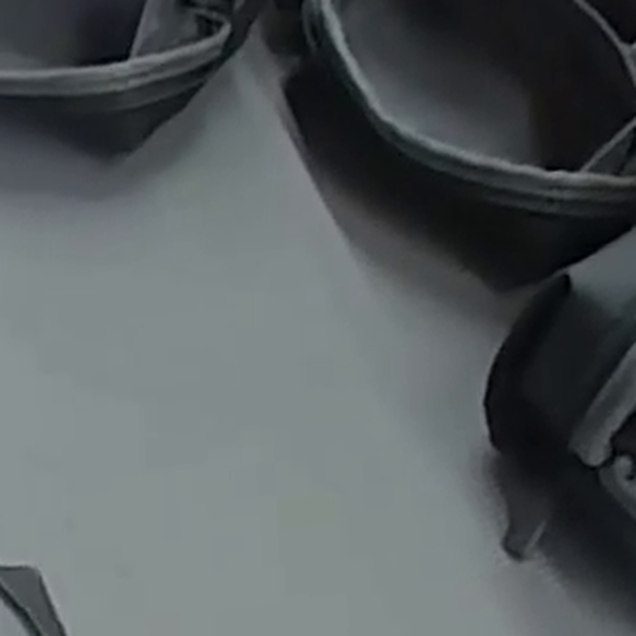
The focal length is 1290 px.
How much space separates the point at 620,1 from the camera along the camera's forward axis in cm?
52.2

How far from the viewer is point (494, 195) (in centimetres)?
50.0

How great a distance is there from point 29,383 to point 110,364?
3.1cm

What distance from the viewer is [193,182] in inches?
21.46

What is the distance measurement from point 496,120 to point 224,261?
0.512ft

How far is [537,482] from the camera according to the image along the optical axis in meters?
0.47

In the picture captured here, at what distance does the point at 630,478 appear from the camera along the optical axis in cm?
42.6

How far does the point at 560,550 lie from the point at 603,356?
0.09 m

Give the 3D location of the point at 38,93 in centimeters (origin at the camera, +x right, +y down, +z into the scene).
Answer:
(-11.3, -9.0, 51.2)

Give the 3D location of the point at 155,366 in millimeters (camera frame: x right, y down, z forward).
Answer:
(-61, 18, 488)

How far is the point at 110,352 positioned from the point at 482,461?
0.477 feet

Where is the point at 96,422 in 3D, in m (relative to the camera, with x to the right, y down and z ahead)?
(-0.082, 0.038, 0.476)

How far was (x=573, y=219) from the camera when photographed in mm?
507

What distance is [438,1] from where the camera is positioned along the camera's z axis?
1.854ft

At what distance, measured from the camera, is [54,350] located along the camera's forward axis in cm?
49.4

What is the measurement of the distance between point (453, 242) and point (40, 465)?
19.6 centimetres

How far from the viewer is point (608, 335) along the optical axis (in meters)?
0.40
